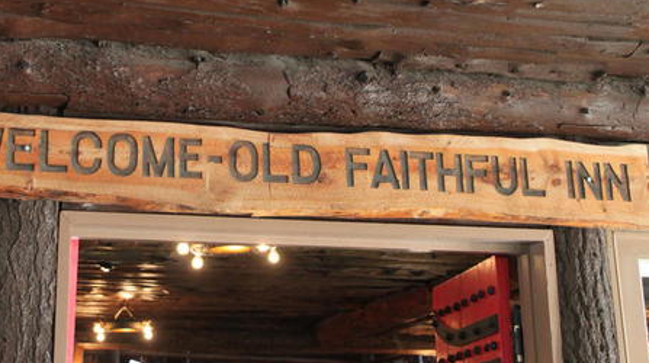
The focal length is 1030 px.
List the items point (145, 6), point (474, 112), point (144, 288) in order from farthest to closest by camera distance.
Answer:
1. point (144, 288)
2. point (474, 112)
3. point (145, 6)

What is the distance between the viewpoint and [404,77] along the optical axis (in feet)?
17.0

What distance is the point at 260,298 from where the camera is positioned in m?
10.4

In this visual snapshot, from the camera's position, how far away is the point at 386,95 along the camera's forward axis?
514 cm

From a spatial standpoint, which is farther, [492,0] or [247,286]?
[247,286]

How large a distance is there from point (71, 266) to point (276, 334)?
26.1ft

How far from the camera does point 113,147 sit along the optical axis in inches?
186

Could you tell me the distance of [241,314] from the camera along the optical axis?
38.0 feet

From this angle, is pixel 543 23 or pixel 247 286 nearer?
pixel 543 23

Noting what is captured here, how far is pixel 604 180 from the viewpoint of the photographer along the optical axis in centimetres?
537

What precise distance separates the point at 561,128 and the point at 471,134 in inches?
19.0

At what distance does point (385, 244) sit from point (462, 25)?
114 cm

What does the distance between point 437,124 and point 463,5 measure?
810 mm

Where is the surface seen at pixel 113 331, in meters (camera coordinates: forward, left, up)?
(12.43, 2.56, -1.83)

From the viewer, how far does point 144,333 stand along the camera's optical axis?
12.3m

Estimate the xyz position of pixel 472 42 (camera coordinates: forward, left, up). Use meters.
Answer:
(4.99, -0.72, 0.67)

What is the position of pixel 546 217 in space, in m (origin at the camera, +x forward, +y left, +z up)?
(5.22, -1.12, -0.18)

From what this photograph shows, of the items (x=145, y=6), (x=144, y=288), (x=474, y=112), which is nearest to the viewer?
(x=145, y=6)

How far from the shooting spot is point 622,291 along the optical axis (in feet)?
17.5

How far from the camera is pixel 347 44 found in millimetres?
4953

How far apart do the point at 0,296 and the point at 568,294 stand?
2.76m

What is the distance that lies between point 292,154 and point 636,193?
185 cm

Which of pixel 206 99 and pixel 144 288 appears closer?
pixel 206 99
